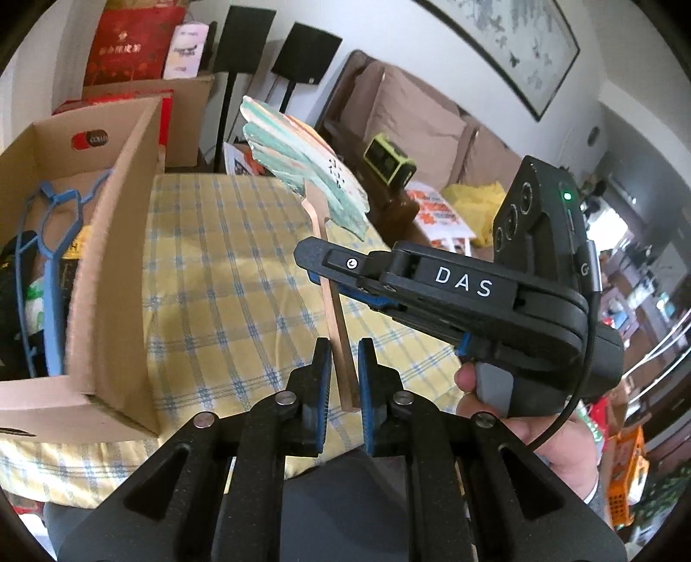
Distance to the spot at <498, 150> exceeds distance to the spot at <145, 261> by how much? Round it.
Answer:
106 cm
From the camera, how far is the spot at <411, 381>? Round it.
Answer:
26 cm
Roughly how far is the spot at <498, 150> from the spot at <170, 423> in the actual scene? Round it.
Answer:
178 cm
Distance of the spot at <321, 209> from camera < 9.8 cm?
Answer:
No
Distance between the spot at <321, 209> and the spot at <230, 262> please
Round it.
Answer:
13 cm
